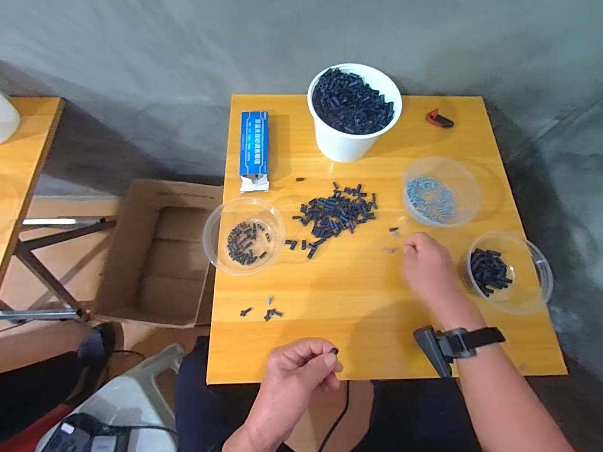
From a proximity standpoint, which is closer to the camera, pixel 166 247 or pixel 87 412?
pixel 87 412

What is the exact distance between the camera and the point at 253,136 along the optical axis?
0.542 meters

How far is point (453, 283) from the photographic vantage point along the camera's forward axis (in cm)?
39.8

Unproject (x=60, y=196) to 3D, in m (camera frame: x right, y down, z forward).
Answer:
(-0.923, -0.113, 1.017)

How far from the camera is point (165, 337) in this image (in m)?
1.016

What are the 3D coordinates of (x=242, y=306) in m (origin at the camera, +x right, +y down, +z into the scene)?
(-0.104, 0.143, 0.467)

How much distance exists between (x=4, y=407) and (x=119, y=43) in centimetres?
78.9

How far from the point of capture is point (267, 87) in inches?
24.36

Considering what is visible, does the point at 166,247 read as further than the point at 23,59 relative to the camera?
Yes

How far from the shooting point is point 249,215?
52.2 cm

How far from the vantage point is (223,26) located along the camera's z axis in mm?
485

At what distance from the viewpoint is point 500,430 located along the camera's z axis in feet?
0.984

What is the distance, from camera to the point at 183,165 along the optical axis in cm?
88.6

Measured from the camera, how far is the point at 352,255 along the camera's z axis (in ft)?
1.623

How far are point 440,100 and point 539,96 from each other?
23.9 centimetres

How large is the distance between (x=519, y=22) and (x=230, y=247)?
666mm

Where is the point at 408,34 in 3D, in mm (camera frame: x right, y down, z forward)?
(207, -371, 512)

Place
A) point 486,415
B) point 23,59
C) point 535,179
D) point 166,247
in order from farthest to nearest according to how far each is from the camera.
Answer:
point 166,247 > point 535,179 > point 23,59 > point 486,415

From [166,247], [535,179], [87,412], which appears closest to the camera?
[87,412]

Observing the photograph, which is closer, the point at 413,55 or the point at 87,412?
the point at 413,55

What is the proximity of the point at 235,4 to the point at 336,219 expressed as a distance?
1.345ft

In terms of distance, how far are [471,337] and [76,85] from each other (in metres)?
0.899

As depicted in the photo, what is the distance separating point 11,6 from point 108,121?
270 millimetres
